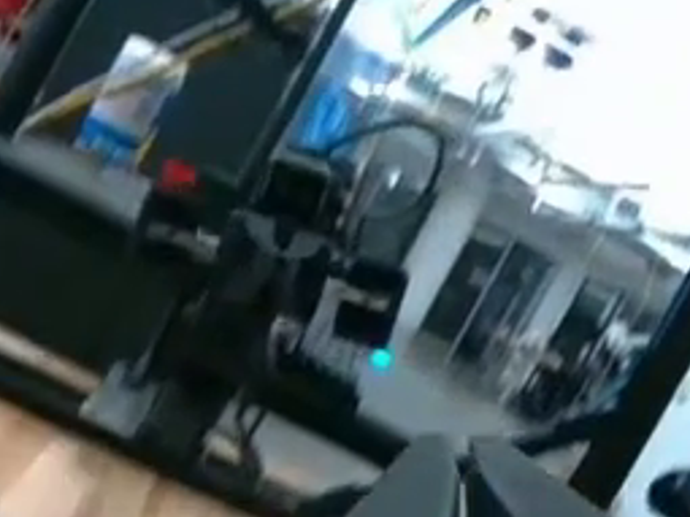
- Depth to pixel (515, 74), please. In m, please.
- Looking through the camera, pixel (515, 74) is about 4.48 m away.
- Depth to pixel (515, 369), please. In m, please.
- Looking through the camera, pixel (515, 369) is about 4.64 m away.
- Depth to pixel (493, 63), please. In m, please.
- Looking through the camera, pixel (493, 63) is about 4.49 m away.
- Depth to pixel (596, 120), please. In m, please.
- Looking through the camera, pixel (596, 120) is about 4.48 m away.
